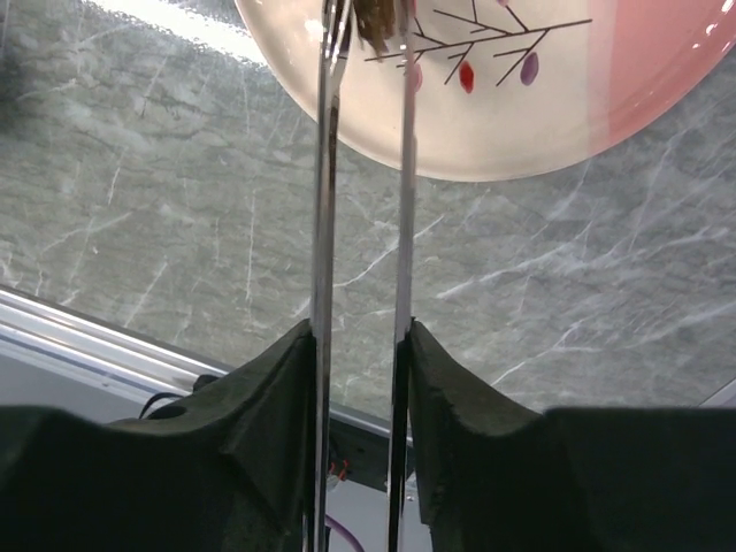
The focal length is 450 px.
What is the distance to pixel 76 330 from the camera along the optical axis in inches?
14.74

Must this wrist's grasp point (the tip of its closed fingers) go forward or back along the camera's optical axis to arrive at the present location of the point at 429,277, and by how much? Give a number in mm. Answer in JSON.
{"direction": "forward", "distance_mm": 127}

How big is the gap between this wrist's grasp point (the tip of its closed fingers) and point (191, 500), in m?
0.095

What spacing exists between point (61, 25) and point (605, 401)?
39.2 cm

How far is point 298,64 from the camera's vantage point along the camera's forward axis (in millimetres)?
206

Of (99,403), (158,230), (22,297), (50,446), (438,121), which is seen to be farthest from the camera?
(99,403)

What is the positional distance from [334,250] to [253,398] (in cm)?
19.4

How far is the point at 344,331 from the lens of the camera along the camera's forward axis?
1.039 feet

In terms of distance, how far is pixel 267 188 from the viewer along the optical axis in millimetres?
259

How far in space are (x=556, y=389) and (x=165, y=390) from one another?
12.83 inches

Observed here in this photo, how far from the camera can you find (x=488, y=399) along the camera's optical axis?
8.3cm

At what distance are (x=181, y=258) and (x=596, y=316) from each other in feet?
0.879

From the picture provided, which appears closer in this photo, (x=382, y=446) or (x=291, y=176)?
(x=291, y=176)

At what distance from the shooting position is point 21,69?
0.797ft

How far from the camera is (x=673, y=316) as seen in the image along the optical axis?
26.1 centimetres

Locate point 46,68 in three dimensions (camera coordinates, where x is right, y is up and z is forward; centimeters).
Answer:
(-17.7, 11.0, 24.0)

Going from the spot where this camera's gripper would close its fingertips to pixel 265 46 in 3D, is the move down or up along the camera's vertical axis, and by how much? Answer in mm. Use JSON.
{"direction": "up", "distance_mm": 119}

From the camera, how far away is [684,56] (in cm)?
17.6

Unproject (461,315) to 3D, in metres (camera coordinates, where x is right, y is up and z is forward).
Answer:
(0.054, -0.027, 0.288)

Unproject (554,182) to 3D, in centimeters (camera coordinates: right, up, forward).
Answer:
(8.9, 4.6, 22.6)

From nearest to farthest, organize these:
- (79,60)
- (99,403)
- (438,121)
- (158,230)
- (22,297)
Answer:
(438,121)
(79,60)
(158,230)
(22,297)
(99,403)

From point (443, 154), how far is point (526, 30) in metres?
0.062

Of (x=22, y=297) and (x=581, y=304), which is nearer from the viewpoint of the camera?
(x=581, y=304)

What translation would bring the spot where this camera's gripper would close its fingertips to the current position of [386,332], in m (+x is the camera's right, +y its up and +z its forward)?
(0.012, -0.022, 0.161)

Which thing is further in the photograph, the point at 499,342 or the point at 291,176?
the point at 499,342

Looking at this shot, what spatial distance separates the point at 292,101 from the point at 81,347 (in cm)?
30.6

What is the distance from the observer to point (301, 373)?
4.63 inches
